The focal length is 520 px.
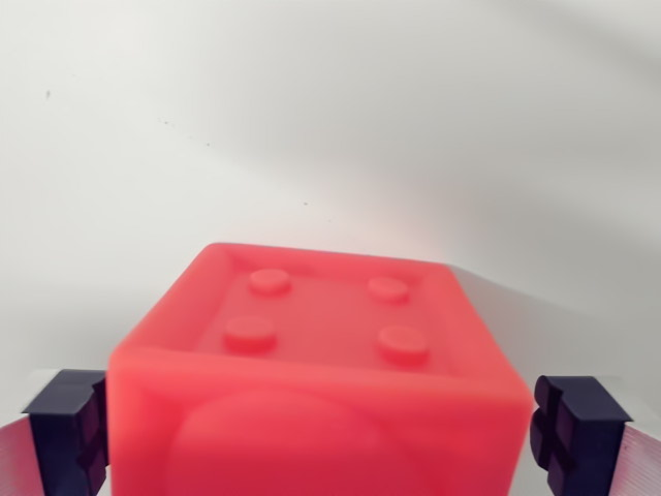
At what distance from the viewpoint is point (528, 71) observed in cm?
10.4

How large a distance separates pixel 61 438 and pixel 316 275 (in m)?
0.052

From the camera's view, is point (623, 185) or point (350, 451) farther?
point (623, 185)

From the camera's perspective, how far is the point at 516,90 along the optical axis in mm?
105

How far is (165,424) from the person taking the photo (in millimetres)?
72

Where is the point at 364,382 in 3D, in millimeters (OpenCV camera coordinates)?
(3, 18, 72)

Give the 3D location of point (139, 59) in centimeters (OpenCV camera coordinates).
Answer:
(-3.9, -3.7, 10.3)

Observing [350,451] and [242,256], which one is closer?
[350,451]

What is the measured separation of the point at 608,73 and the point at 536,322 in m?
0.054

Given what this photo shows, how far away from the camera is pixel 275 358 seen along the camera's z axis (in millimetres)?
76

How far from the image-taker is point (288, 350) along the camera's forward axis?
0.255 feet

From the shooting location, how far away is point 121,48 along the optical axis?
0.337ft

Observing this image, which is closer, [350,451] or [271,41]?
[350,451]

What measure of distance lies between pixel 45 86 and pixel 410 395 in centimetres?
9.2

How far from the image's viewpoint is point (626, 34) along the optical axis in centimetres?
10.2

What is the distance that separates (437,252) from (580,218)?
31mm

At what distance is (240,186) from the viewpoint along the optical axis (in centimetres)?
11.0

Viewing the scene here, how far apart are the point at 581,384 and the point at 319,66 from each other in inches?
3.17

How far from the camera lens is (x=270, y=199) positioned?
0.365ft

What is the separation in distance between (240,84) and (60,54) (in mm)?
35

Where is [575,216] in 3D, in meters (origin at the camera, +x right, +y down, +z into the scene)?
(0.051, -0.007, 0.112)
